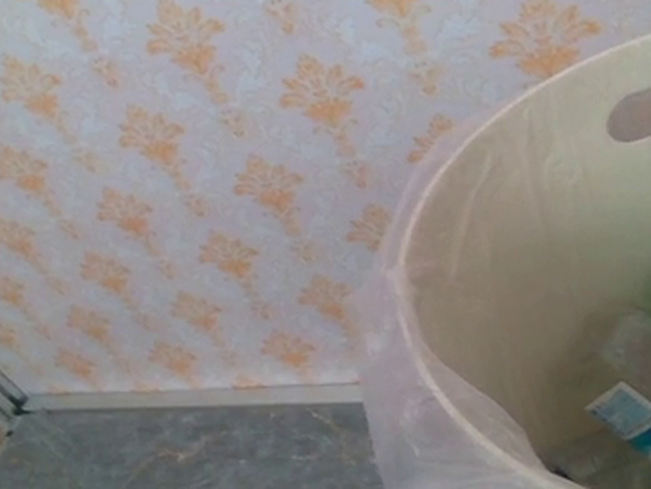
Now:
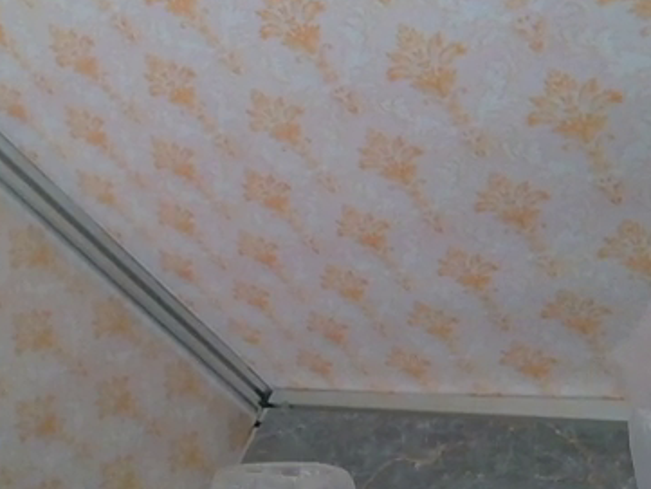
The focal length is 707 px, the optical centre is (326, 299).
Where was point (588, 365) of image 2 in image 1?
[342, 350]
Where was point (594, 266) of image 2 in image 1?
[344, 249]
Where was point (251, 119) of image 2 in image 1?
[3, 87]
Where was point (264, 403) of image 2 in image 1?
[18, 410]
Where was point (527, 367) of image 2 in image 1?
[287, 355]
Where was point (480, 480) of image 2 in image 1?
[242, 467]
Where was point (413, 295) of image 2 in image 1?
[176, 283]
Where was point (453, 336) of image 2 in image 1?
[216, 326]
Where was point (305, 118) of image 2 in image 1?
[62, 88]
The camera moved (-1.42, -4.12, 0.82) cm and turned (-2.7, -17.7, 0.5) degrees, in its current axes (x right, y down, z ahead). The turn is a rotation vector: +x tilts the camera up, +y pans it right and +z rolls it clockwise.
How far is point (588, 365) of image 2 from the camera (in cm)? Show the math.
Same point in image 1: (342, 350)
Lens distortion: small
Corrected for the turn = (342, 350) rotated by (2.7, 17.7, -0.5) degrees = (569, 317)
Shift in y = 317 - 365 = -48 px
Pixels from centre = 317 - 299 = 18 px
Depth = (focal length * move down - pixels from centre * move ahead) / shift = (707 * (-4.12) - 18 * 0.82) / (-48) = (-2912.84 - 14.76) / (-48) = -2927.6 / (-48) = 61.0 cm
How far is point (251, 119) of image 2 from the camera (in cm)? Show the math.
Same point in image 1: (3, 87)
Lens distortion: small
Corrected for the turn = (3, 87) rotated by (2.7, 17.7, -0.5) degrees = (237, 71)
Shift in y = 71 - 119 = -48 px
Pixels from centre = 71 - 299 = -228 px
Depth = (focal length * move down - pixels from centre * move ahead) / shift = (707 * (-4.12) - (-228) * 0.82) / (-48) = (-2912.84 - (-186.96)) / (-48) = -2725.88 / (-48) = 56.8 cm
